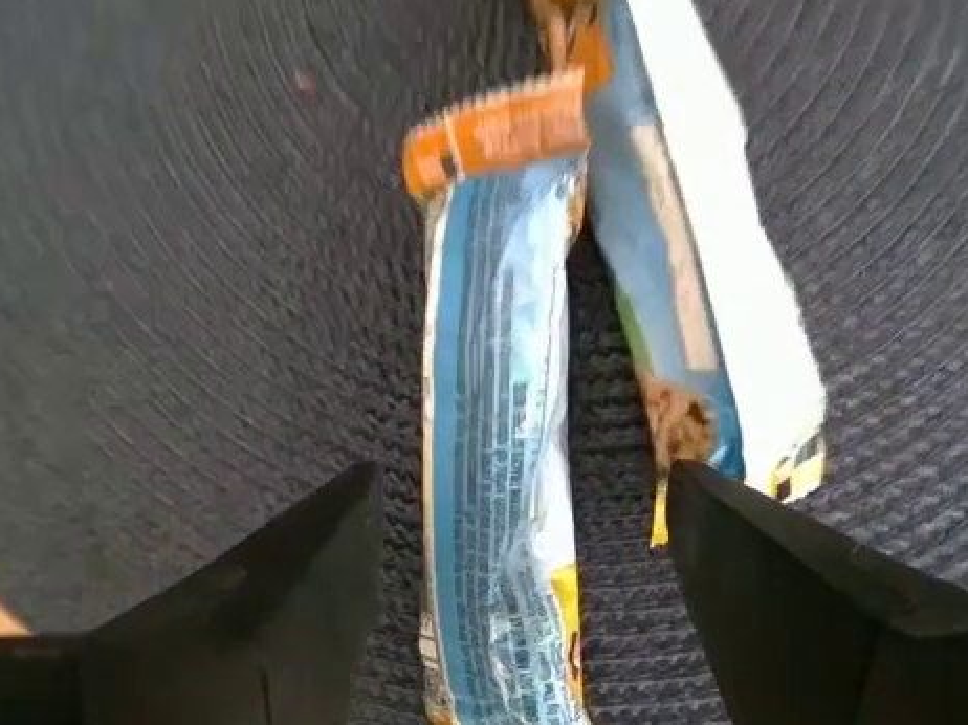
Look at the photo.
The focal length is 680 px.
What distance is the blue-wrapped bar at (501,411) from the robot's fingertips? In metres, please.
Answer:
0.015 m.
